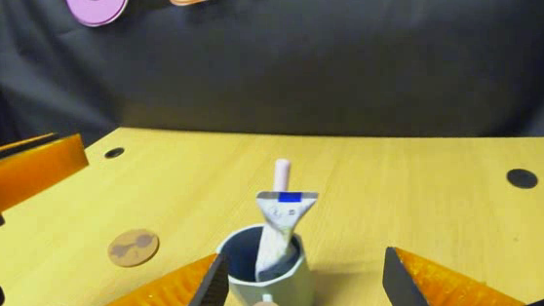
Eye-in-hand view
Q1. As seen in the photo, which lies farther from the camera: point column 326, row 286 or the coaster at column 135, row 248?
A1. The coaster at column 135, row 248

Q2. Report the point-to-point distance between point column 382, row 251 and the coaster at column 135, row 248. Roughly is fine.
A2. 333mm

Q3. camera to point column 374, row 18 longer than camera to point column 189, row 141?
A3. No

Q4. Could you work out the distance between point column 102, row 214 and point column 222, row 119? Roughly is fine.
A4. 348mm

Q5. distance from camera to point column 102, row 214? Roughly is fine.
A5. 489mm

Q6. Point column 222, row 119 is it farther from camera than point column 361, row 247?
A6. Yes

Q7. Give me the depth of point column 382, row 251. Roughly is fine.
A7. 326mm

